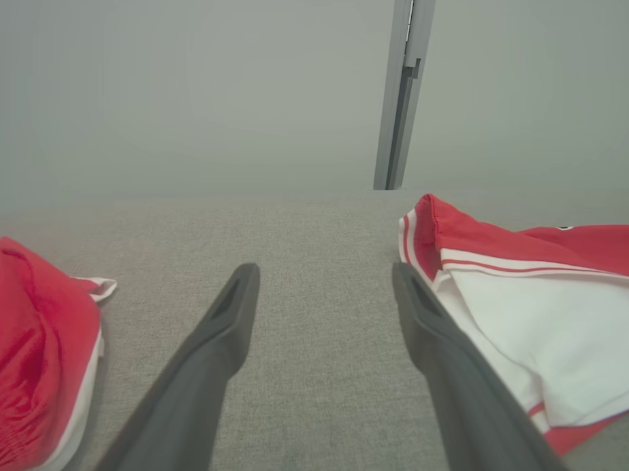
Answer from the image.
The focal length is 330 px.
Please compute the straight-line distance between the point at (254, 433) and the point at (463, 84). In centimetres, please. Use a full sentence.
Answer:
A straight line from the point at (254, 433) to the point at (463, 84) would be 68.9 cm long.
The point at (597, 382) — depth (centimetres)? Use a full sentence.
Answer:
The scene depth at the point at (597, 382) is 17.1 cm.
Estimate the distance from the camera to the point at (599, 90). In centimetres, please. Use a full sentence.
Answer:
The point at (599, 90) sits 65.8 cm from the camera.
